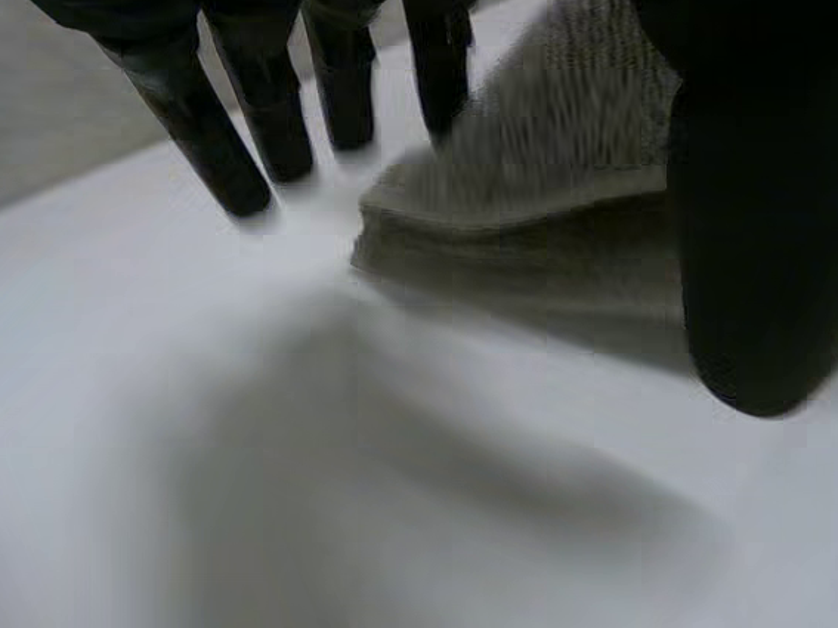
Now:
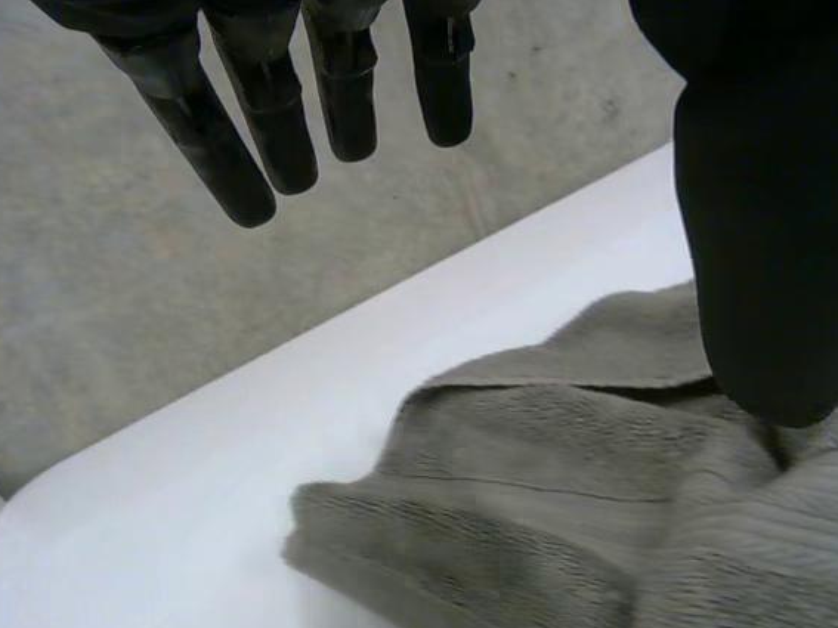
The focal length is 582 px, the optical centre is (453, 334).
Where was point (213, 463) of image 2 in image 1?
out of view
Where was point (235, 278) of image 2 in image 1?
out of view
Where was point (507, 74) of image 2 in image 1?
out of view
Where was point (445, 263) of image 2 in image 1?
[150, 153]
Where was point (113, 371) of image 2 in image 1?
out of view
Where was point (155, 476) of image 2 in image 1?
out of view
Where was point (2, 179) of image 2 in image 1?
out of view
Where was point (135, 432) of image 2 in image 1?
out of view
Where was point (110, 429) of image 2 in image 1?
out of view
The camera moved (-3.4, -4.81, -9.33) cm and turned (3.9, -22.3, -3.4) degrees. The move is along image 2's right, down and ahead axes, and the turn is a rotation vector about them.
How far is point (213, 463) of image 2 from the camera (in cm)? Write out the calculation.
Match in image 1: out of view, so can't triangulate
Depth by eye ≈ 46.9 cm
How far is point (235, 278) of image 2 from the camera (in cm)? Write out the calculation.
Match in image 1: out of view, so can't triangulate
Depth by eye ≈ 59.9 cm
